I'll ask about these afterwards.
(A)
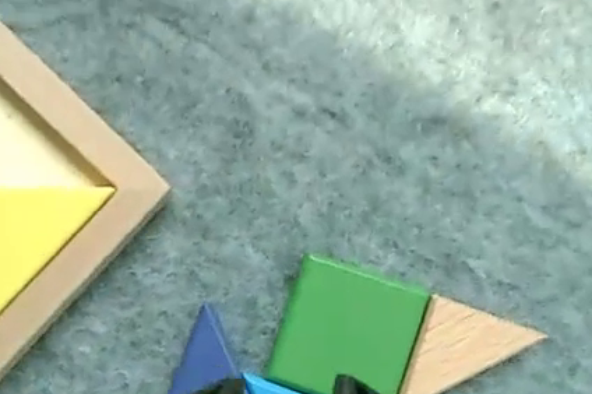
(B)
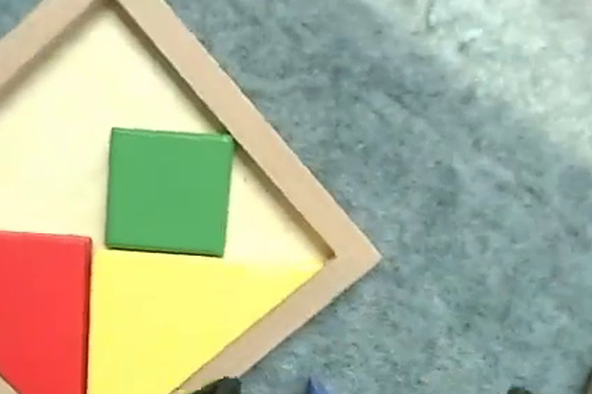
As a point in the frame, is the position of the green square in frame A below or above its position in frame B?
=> below
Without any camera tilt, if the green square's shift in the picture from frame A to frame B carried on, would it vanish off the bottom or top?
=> top
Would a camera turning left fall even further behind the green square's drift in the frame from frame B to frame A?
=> yes
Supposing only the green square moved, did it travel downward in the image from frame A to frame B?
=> no
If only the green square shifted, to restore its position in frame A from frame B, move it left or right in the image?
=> right
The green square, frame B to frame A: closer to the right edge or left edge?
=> right edge
